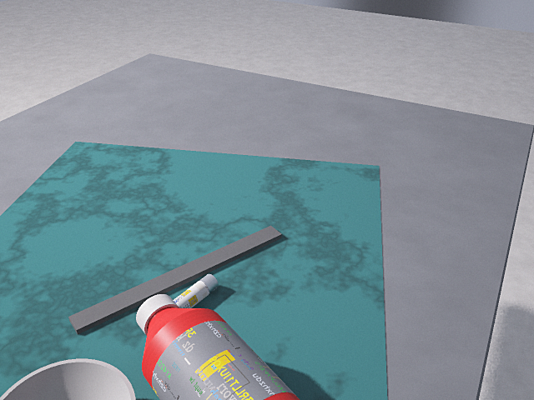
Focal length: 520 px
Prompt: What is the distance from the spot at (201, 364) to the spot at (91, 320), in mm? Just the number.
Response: 146

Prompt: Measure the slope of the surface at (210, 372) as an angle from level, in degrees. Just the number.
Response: 15

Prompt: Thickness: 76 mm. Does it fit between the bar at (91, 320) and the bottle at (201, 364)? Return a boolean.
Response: False

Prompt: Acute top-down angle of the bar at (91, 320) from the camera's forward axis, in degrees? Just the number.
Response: 53

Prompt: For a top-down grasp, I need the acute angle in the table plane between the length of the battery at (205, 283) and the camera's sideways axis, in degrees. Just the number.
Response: 51

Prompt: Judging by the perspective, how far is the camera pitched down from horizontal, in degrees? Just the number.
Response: 34

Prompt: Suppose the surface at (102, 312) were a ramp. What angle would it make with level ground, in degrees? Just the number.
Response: 1

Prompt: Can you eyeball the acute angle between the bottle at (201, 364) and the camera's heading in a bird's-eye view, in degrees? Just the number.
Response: 38

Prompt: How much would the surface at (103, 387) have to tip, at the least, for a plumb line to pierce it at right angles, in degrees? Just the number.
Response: 47

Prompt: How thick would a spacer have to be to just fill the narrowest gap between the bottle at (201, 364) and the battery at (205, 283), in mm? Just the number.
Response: 15

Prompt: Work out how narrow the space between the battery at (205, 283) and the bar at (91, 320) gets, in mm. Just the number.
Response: 11

